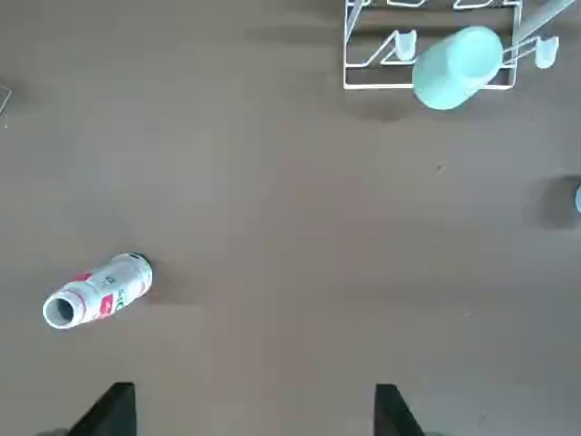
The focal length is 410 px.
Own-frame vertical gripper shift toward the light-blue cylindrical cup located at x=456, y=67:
up
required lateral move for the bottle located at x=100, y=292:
left
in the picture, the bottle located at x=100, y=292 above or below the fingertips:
above
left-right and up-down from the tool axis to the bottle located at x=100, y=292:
7.8 inches left, 1.0 inches down
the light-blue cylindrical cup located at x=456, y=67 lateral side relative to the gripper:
right
